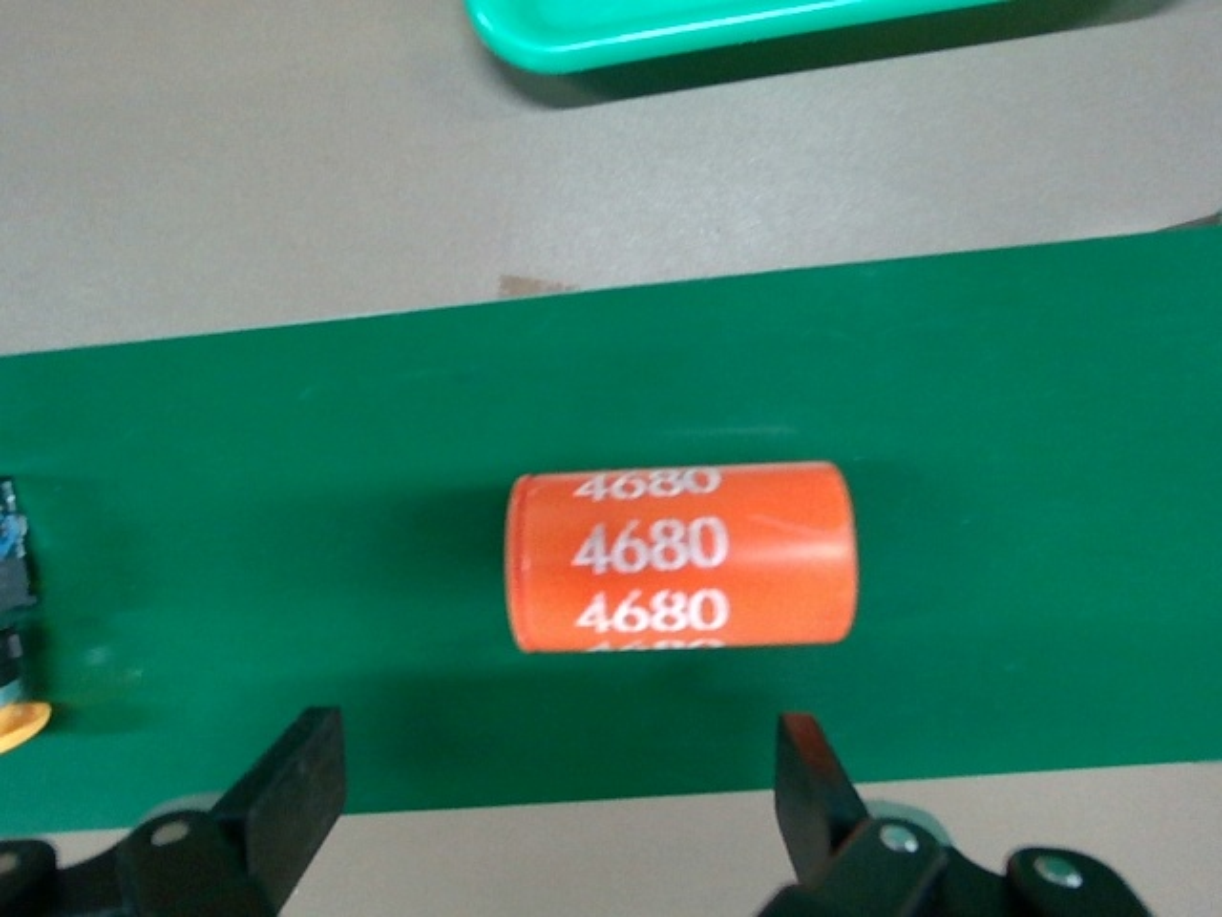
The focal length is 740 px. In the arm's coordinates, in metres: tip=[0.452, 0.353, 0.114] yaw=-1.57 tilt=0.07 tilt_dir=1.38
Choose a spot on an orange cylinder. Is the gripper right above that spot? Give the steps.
Orange cylinder: at (682, 556)
Spot straight below the gripper: (588, 651)
Offset right in the picture ≈ 0.026 m
Offset up in the picture ≈ 0.038 m
Picture right, in the arm's axes = (cos(yaw), sin(yaw)) = (cos(-1.57), sin(-1.57)) = (0.001, -1.000)
Picture up, in the arm's axes = (-sin(yaw), cos(yaw)) = (1.000, 0.001)
Move = offset right × picture right + offset up × picture up = 0.026 × (0.001, -1.000) + 0.038 × (1.000, 0.001) = (0.038, -0.026) m
New position = tip + move = (0.452, 0.353) + (0.038, -0.026) = (0.490, 0.327) m
Distance to move = √(0.038² + (-0.026)²) = 0.046 m
Lined up (within 0.02 m)? 0.046 ≥ 0.02, so no
